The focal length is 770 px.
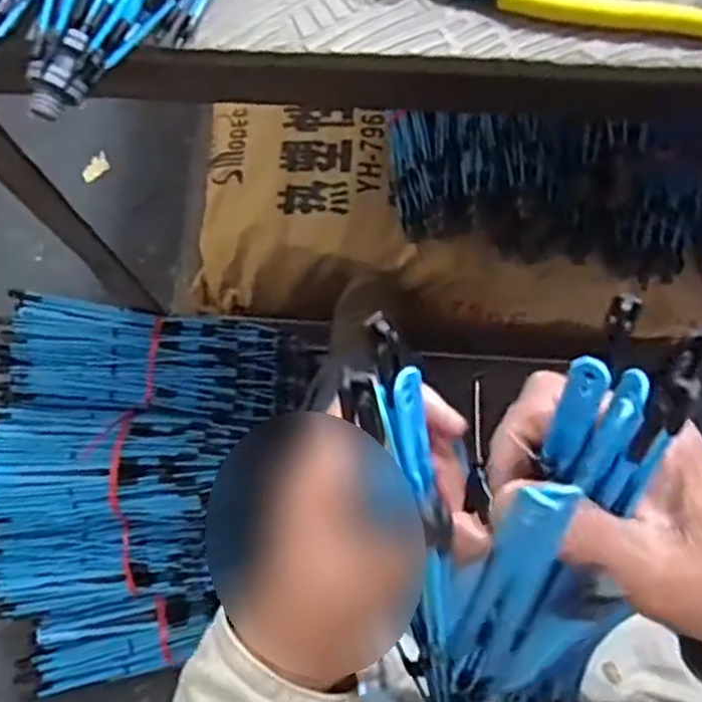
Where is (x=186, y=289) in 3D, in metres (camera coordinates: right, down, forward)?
(-0.210, -0.079, 0.976)

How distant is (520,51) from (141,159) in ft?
3.067

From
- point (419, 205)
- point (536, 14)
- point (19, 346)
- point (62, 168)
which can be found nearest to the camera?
point (536, 14)

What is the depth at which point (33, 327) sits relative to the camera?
2.600 feet

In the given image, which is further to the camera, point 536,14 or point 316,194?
point 316,194

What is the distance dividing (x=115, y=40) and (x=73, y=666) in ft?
2.542

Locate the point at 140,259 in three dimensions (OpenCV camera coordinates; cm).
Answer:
(-30.7, -13.4, 110.9)

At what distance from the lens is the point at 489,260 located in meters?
0.915

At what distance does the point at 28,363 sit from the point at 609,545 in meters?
0.696

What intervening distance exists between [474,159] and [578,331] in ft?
0.935

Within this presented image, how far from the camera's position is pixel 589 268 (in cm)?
91.5

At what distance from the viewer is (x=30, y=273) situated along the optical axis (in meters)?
1.116

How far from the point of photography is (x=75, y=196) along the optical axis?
1136mm

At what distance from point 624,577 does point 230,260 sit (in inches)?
30.78

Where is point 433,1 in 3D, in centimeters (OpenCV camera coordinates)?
(3.9, -16.7, 35.6)

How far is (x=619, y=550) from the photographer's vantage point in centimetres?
23.5

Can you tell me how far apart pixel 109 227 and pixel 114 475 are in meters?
0.496

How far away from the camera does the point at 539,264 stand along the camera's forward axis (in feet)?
3.064

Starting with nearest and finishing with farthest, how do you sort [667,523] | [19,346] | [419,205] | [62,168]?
[667,523] → [19,346] → [419,205] → [62,168]

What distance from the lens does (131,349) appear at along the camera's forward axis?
80.4 centimetres

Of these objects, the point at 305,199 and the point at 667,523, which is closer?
the point at 667,523

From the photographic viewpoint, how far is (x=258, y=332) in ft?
2.726

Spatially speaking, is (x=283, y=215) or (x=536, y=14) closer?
(x=536, y=14)
